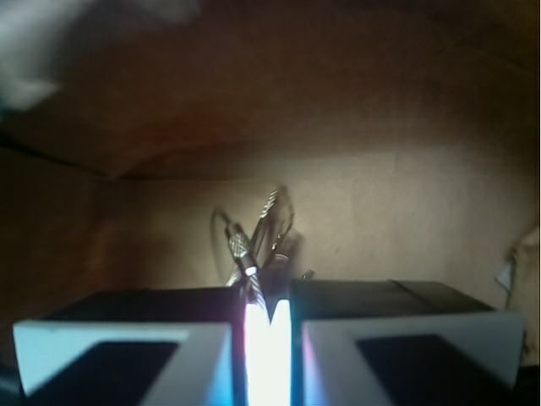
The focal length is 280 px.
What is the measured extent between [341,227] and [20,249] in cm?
13.7

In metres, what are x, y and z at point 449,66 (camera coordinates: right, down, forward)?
(0.068, -0.049, 0.092)

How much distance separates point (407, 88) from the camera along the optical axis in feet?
0.350

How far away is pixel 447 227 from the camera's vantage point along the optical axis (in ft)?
0.385

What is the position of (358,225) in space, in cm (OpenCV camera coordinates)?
(4.6, 0.8, 12.7)

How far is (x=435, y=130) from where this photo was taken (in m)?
0.118

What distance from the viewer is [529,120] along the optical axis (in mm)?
105

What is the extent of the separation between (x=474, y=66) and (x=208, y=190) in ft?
0.400

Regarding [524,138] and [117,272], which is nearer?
[524,138]

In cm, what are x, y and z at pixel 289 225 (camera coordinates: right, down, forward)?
(1.5, 0.9, 13.4)

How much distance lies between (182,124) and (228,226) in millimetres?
53

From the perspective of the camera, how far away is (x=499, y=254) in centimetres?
11.0

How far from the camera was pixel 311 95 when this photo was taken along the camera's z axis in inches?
4.46

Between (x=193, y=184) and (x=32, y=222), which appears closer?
(x=32, y=222)

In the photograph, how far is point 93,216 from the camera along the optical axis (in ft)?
0.461

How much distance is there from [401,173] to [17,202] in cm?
16.0

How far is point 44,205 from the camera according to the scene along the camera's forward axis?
11.2 cm

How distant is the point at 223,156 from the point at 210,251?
4.9cm

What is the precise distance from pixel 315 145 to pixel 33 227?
12.9 centimetres

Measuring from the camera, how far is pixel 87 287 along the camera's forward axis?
144 mm
